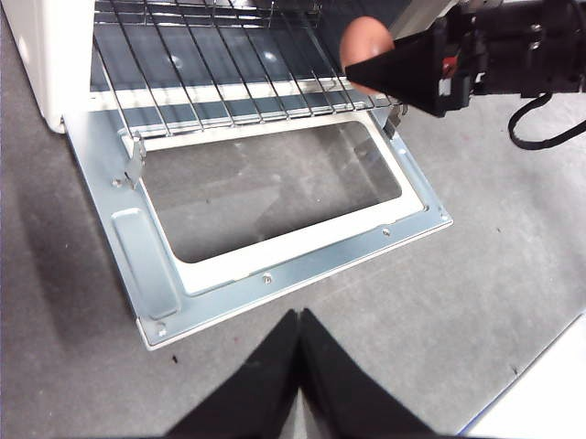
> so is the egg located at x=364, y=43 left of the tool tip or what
no
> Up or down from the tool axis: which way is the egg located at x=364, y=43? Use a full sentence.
In the gripper's own frame, pointing straight at the egg located at x=364, y=43 requires the gripper to move up.
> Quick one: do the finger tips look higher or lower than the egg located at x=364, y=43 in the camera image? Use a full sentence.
The finger tips are lower in the camera image.
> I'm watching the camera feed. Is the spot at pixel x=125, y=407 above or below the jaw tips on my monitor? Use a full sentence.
The spot at pixel x=125, y=407 appears below the jaw tips in the image.
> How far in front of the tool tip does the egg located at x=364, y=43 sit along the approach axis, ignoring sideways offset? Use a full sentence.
Projected onto the approach axis, the distance from the fingertips to the egg located at x=364, y=43 comes to 9.9 inches.
